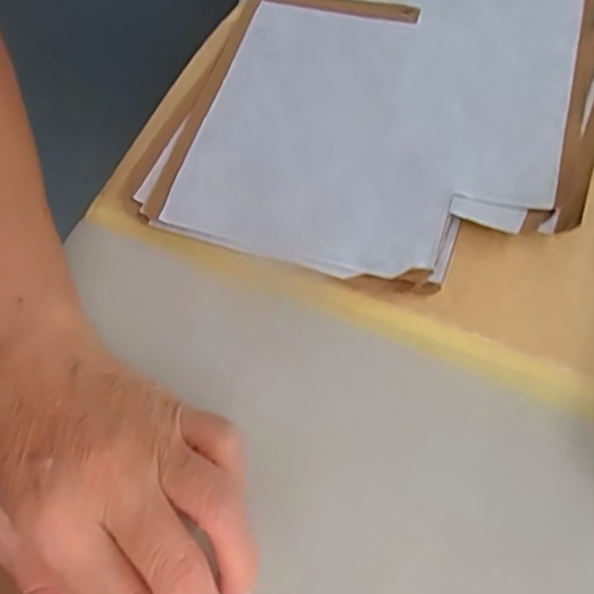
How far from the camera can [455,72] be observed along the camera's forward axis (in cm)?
34.7

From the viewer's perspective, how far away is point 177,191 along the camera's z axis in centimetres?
30.6

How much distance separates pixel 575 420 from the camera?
0.259 metres

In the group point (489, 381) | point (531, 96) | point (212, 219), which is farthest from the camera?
point (531, 96)

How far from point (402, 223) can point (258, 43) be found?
147mm

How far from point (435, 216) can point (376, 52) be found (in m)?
0.114

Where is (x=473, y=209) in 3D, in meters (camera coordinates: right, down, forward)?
(0.083, -0.041, 0.302)

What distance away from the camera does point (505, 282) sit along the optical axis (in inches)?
11.64

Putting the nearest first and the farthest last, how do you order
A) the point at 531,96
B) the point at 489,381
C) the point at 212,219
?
the point at 489,381, the point at 212,219, the point at 531,96

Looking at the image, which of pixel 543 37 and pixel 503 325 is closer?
pixel 503 325

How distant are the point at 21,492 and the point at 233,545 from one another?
0.074 meters

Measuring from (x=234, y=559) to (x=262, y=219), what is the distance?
0.160m

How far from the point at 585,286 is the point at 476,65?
135mm

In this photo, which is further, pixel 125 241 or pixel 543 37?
pixel 543 37

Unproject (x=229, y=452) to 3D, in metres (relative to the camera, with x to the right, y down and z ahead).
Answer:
(-0.024, 0.056, 0.214)

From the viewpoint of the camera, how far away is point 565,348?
27.7 centimetres

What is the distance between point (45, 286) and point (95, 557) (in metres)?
0.115

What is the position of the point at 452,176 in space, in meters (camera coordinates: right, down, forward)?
(0.075, -0.058, 0.311)

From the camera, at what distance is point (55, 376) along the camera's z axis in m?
0.226

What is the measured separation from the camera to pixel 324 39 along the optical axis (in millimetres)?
363

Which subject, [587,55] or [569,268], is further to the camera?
[587,55]

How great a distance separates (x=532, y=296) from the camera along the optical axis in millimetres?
292

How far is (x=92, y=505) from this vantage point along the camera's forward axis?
7.74 inches
